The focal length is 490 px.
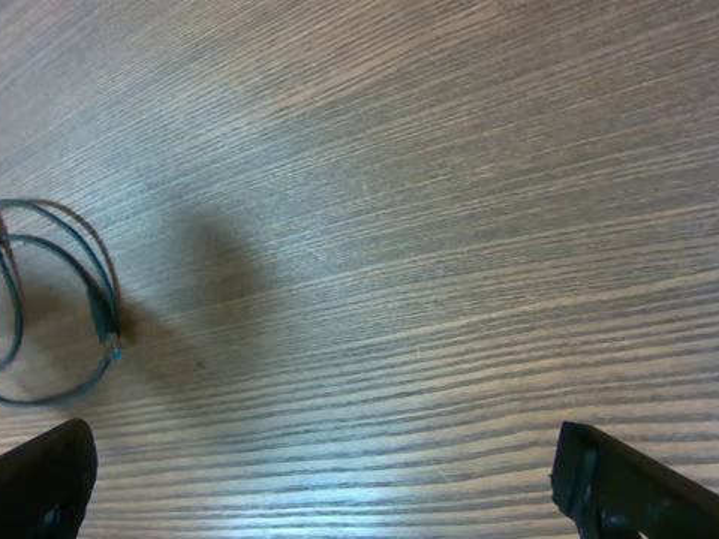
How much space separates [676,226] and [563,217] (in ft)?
0.131

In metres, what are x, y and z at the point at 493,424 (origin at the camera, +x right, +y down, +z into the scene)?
(0.061, 0.071, 0.226)

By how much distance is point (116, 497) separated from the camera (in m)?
0.319

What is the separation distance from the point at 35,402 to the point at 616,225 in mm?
385

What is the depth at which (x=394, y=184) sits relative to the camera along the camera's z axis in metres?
0.231

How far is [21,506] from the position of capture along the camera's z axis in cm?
7.0

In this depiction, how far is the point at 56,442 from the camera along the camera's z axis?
7.9 cm

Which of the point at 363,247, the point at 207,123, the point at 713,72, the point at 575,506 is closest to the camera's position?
the point at 575,506

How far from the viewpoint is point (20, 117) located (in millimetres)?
318

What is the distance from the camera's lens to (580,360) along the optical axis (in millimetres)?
210

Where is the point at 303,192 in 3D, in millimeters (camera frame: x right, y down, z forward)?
(-29, -39, 248)

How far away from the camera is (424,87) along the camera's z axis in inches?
8.72

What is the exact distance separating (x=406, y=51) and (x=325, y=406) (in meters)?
0.179

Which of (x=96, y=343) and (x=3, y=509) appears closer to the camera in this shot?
(x=3, y=509)

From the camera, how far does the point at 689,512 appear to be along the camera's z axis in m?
0.065

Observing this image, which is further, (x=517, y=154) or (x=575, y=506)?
(x=517, y=154)

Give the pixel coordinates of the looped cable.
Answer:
[24, 301]
